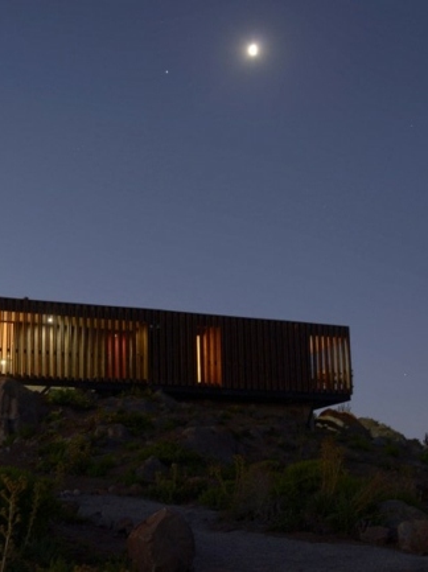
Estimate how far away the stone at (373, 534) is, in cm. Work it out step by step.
Endpoints: (360, 535), (391, 535)
Real size ≈ 37.3 cm
Apparent size = 391 − 360 = 31 px
Focal length ≈ 920 px
Distance = focal length × real size ÷ apparent size = 920 × 37.3 ÷ 31 = 1107.0 cm
